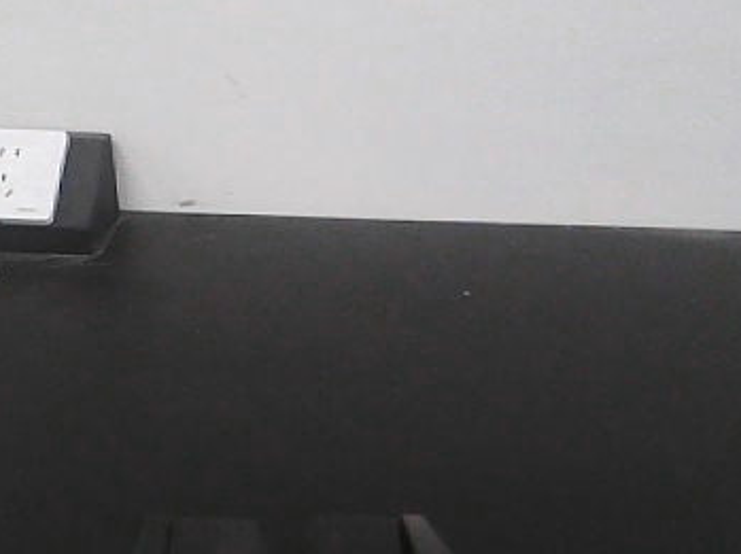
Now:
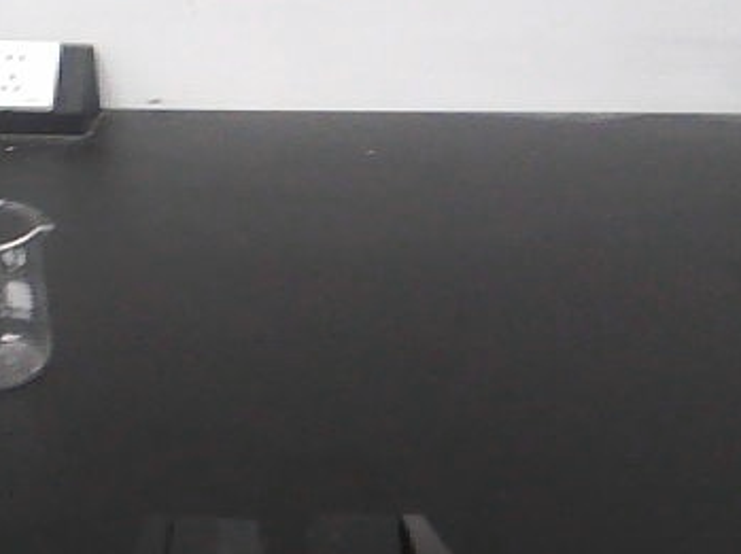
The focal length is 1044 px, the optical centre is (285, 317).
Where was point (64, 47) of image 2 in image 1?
[72, 138]
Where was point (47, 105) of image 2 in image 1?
[46, 216]
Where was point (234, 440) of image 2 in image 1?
out of view
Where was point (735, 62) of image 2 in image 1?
out of view
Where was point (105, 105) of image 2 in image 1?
[125, 207]
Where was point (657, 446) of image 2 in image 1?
out of view
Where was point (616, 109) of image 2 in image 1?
out of view
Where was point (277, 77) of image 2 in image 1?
[344, 177]
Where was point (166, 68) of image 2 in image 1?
[203, 164]
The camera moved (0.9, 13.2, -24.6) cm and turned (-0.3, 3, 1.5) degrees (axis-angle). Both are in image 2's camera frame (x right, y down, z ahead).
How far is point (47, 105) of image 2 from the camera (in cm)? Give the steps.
Match in image 1: (46, 216)
Lens distortion: small
Corrected for the turn = (46, 216) rotated by (0.3, -3, -1.5) degrees = (-15, 216)
Shift in y = 216 - 105 = 111 px
Pixels from centre = 216 - 317 = -101 px
Depth = (focal length · move down - pixels from centre · move ahead) / shift = (1044 · 13.2 - (-101) · (-24.6)) / 111 = (13780.8 - 2484.6) / 111 = 11296.2 / 111 = 101.8 cm
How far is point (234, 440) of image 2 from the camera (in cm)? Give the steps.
Match in image 1: out of view, so can't triangulate
Estimated depth ≈ 58.5 cm
